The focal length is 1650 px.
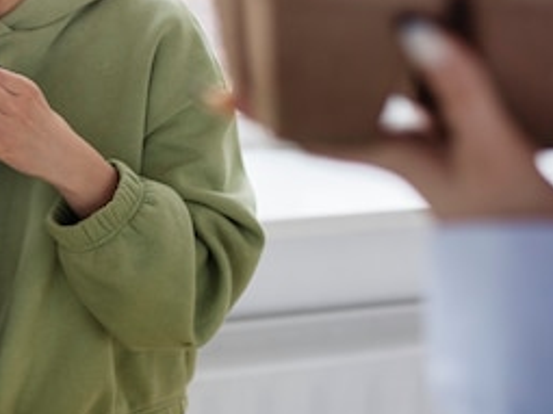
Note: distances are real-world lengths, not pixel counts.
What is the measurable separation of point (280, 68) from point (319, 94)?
0.06ft

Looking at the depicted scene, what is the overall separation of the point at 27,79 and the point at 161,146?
0.14 metres

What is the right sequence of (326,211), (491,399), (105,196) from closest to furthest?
(491,399), (105,196), (326,211)

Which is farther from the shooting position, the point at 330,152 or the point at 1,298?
the point at 1,298

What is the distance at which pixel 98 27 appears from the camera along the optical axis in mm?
1393

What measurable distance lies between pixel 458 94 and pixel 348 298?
1.42 meters

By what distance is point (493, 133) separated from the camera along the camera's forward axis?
2.13ft

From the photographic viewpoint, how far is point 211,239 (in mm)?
1380

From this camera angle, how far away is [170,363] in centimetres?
148

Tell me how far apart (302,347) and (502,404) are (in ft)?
4.50

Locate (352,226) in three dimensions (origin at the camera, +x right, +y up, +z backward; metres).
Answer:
(0.09, -0.02, -1.91)

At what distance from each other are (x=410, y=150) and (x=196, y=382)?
1.28 m

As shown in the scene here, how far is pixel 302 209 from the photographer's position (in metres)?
1.92

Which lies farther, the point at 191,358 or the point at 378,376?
the point at 378,376

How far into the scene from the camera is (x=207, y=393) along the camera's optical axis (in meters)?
1.93

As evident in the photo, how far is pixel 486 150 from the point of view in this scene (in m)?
0.65

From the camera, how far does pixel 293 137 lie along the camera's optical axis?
69 cm

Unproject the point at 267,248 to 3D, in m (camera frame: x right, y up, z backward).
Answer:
(-0.01, -0.05, -1.97)

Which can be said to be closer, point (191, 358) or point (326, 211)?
point (191, 358)

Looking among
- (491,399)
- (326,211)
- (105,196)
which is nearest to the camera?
(491,399)

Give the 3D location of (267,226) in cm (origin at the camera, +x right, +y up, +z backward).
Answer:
(-1, -2, -186)

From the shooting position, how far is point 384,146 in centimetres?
68
